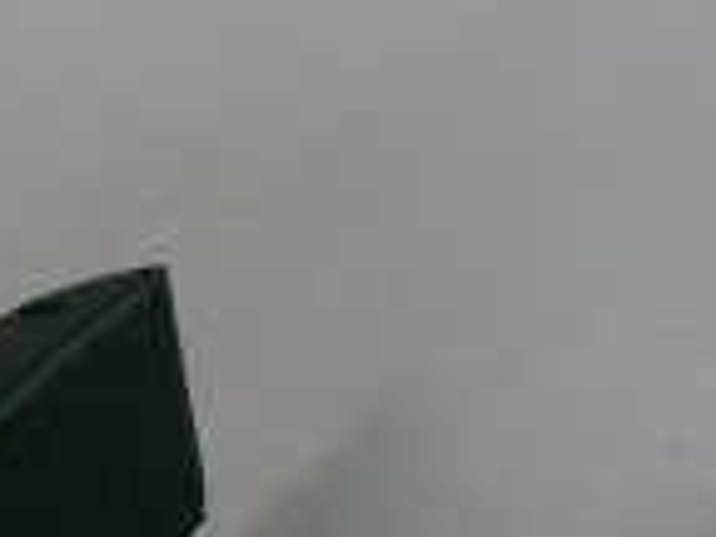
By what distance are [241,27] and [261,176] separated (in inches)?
1.02

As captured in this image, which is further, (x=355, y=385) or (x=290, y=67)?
(x=290, y=67)

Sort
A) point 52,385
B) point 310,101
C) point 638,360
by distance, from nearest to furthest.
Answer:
point 52,385, point 638,360, point 310,101

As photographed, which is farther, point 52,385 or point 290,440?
point 290,440

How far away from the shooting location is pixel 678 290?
128mm

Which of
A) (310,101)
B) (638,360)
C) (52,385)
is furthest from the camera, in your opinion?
(310,101)

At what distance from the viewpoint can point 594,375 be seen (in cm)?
12.4

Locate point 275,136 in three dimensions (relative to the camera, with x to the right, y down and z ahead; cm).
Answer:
(-1.0, -1.7, 14.8)

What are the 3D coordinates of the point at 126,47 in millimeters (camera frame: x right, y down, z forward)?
(-30, -30, 160)

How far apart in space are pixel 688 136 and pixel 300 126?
0.051 m

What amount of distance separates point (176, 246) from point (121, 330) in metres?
0.055

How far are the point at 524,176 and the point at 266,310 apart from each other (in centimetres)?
3.7

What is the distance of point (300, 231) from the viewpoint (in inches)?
5.52

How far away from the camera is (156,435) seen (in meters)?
0.092

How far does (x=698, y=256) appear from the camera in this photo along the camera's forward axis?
13.0 cm

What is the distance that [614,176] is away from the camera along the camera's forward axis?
13.8 centimetres

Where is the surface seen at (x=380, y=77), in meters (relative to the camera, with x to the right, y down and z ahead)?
(0.004, -0.026, 0.151)

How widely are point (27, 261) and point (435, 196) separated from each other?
5.0 centimetres

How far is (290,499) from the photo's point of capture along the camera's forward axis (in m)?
0.122

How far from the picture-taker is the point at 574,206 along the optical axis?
0.136 meters

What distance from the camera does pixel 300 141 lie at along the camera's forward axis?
147mm

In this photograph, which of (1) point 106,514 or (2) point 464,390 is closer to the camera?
(1) point 106,514
